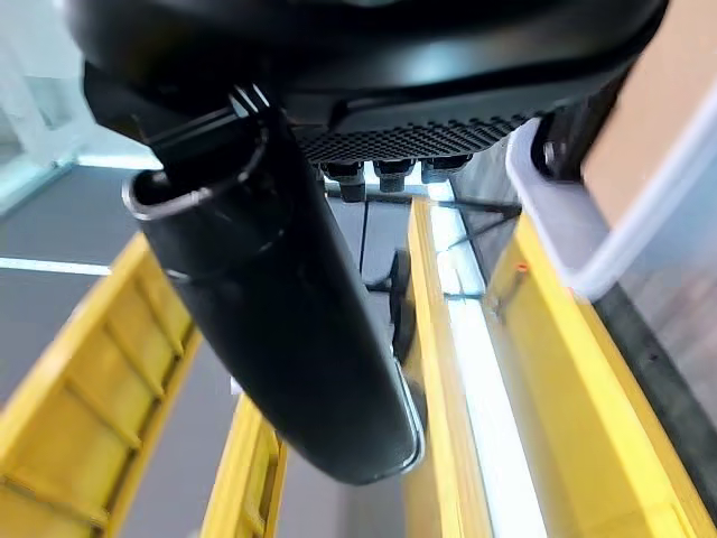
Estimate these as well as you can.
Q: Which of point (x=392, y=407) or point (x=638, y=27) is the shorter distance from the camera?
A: point (x=638, y=27)
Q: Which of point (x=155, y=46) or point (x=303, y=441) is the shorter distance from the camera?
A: point (x=155, y=46)
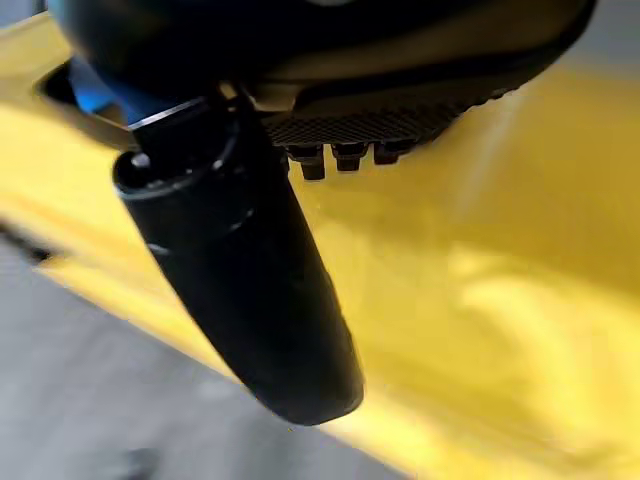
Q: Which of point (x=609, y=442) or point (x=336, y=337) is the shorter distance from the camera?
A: point (x=336, y=337)
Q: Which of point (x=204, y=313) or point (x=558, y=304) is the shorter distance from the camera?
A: point (x=204, y=313)
